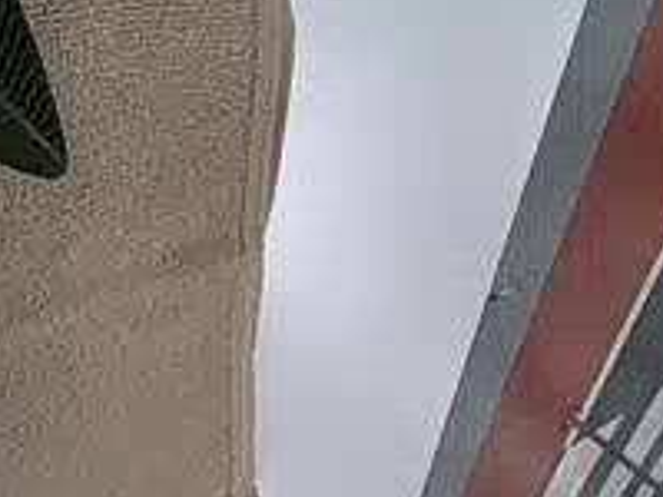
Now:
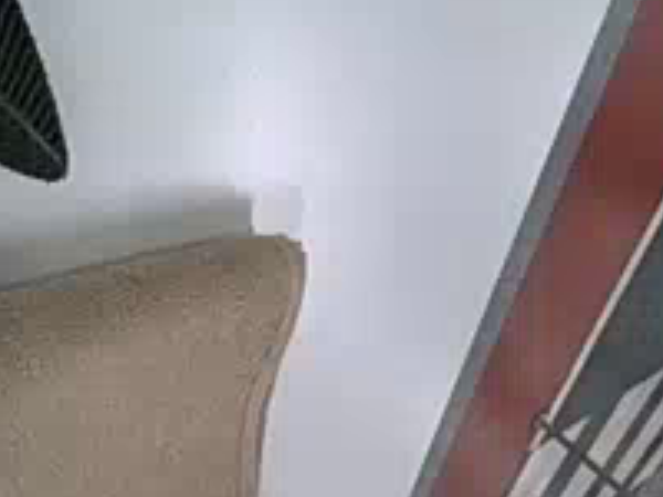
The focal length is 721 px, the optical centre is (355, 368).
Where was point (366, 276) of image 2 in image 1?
[351, 251]
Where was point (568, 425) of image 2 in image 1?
[602, 423]
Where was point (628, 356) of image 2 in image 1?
[660, 351]
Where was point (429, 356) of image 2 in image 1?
[430, 340]
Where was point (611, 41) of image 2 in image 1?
[631, 25]
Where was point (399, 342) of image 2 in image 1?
[395, 325]
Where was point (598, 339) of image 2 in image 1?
[630, 334]
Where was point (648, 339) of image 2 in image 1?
out of view
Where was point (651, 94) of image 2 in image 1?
out of view
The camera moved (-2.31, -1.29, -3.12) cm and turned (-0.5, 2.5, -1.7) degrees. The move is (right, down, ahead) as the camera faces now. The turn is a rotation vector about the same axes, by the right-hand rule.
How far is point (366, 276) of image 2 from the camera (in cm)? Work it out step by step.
In image 1: (351, 251)
Lens distortion: small
Corrected for the turn = (351, 251) rotated by (0.5, -2.5, 1.7) degrees = (323, 244)
Disparity in x = 323 - 366 = -43 px
Pixels from centre = 323 - 355 = -32 px
Depth = (focal length × move right - pixels from centre × move ahead) / disparity = (721 × (-2.31) - (-32) × (-3.12)) / (-43) = (-1665.51 - 99.84) / (-43) = -1765.35 / (-43) = 41.1 cm
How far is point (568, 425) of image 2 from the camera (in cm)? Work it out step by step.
In image 1: (602, 423)
Lens distortion: small
Corrected for the turn = (602, 423) rotated by (0.5, -2.5, 1.7) degrees = (566, 423)
Disparity in x = 566 - 568 = -2 px, too small to triangulate
Estimated depth ≈ 408.6 cm
